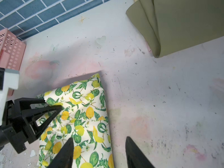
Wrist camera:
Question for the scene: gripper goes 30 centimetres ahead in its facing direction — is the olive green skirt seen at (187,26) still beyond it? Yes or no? No
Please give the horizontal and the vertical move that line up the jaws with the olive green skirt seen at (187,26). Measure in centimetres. 16.9 centimetres to the right and 10.4 centimetres up
